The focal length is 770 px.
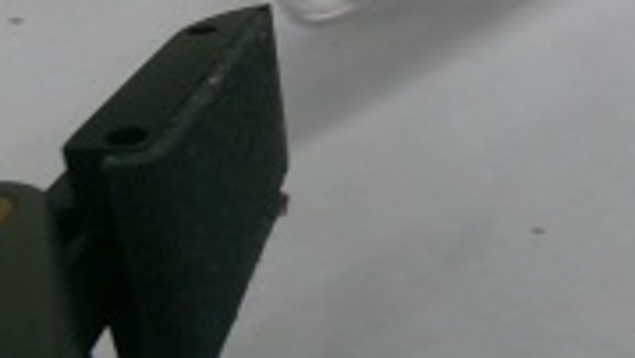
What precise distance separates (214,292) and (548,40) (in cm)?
10.0

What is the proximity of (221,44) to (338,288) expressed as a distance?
0.062 m

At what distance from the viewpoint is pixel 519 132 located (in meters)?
0.153

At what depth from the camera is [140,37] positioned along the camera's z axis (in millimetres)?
176

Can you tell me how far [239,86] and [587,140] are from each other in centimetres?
8.2

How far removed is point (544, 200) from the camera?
0.483ft

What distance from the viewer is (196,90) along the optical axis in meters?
0.090

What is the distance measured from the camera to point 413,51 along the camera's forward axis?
16.4 cm

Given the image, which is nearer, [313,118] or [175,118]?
[175,118]

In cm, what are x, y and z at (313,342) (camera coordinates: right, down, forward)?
(0.0, 2.9, 14.4)

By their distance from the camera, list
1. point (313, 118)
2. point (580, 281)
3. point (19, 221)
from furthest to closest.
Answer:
1. point (313, 118)
2. point (580, 281)
3. point (19, 221)

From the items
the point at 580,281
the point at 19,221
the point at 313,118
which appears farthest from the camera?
the point at 313,118

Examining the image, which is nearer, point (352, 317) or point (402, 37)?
point (352, 317)

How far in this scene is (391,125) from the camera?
158 mm

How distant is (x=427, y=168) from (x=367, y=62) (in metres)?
0.028

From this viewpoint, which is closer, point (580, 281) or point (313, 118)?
point (580, 281)

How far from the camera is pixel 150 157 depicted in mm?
79

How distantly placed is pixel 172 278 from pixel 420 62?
93 mm

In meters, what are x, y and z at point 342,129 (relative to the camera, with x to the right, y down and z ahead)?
(0.006, -0.010, 0.160)

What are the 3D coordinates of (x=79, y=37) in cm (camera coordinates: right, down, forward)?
(-5.0, -3.1, 17.8)

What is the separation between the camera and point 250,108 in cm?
10.3

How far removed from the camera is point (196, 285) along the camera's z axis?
0.089 metres
